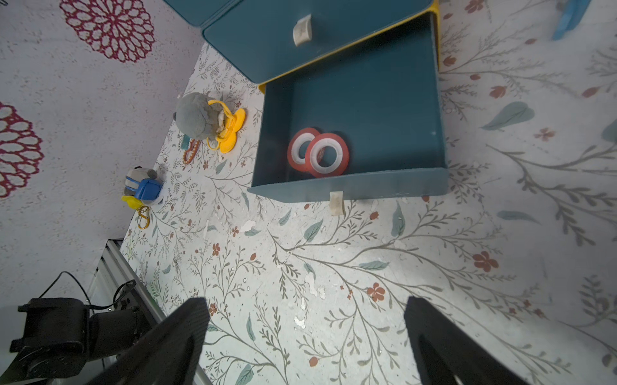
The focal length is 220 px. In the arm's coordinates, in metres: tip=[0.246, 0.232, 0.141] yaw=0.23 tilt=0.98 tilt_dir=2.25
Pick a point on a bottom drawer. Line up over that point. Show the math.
Bottom drawer: pixel (365, 95)
Where the gripper would land: (384, 296)
Gap right in the image: about 0.006 m, ignoring height (the point only appears left of the landing spot because of the viewpoint)
Gap up in the image: about 0.208 m
Image right, in the arm's axes = (cos(yaw), sin(yaw)) = (cos(0.23), sin(0.23)) = (0.974, 0.228)
Image up, in the arm's axes = (-sin(yaw), cos(yaw)) = (-0.228, 0.974)
Move = gap right * image right + gap up * image up = 0.006 * (0.974, 0.228) + 0.208 * (-0.228, 0.974) = (-0.042, 0.204) m
Target = tip + move = (0.246, 0.232) + (-0.042, 0.204) = (0.204, 0.436) m
Length of the move = sqrt((-0.042)^2 + 0.204^2) = 0.208 m
Lined up to begin with (within 0.02 m)? 0.208 >= 0.02, so no
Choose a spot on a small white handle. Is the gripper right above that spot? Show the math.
Small white handle: pixel (303, 31)
Where the gripper would land: (384, 296)
Gap right in the image: about -0.007 m
Gap up in the image: about 0.180 m
Image right, in the arm's axes = (cos(yaw), sin(yaw)) = (cos(0.23), sin(0.23)) = (0.974, 0.228)
Image up, in the arm's axes = (-sin(yaw), cos(yaw)) = (-0.228, 0.974)
Move = gap right * image right + gap up * image up = -0.007 * (0.974, 0.228) + 0.180 * (-0.228, 0.974) = (-0.048, 0.174) m
Target = tip + move = (0.246, 0.232) + (-0.048, 0.174) = (0.198, 0.406) m
Length of the move = sqrt((-0.048)^2 + 0.174^2) = 0.180 m
Lined up (within 0.02 m)? 0.180 >= 0.02, so no
